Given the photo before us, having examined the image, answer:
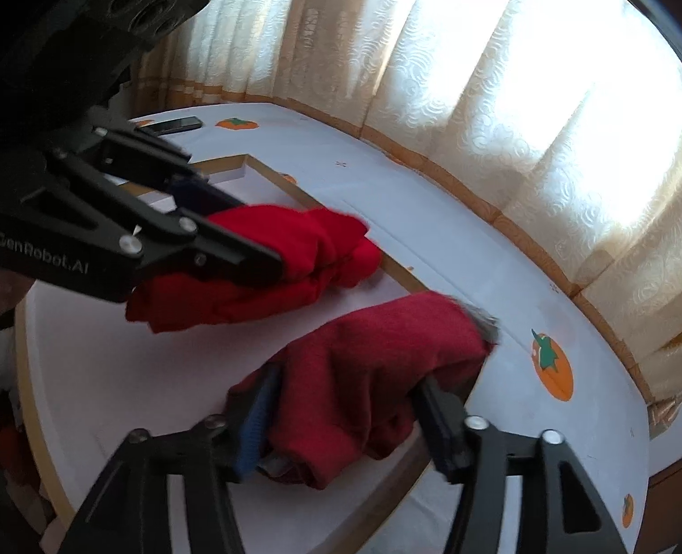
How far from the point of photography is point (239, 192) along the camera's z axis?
253mm

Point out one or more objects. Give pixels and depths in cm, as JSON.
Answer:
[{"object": "phone", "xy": [173, 125], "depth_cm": 37.0}]

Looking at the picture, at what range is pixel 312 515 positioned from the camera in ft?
0.29

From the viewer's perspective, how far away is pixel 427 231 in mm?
306

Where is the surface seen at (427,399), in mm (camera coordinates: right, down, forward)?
(29, 41, 82)

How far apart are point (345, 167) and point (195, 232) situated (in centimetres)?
33.0

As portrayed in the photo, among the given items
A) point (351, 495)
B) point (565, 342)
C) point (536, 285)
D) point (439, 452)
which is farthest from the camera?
point (536, 285)

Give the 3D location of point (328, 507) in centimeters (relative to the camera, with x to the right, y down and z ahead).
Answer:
(-0.6, 10.7, 9.4)

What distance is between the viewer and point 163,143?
0.12 metres

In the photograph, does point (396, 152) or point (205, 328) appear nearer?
point (205, 328)

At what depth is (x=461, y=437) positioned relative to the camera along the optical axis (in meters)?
0.06

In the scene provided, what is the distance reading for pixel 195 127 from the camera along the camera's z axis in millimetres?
381

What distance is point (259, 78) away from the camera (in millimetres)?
595

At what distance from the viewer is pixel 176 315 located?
10.0 centimetres

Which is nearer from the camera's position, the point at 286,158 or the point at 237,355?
the point at 237,355

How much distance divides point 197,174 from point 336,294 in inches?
4.78

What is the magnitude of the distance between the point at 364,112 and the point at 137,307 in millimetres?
527

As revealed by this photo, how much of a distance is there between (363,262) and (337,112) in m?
0.49
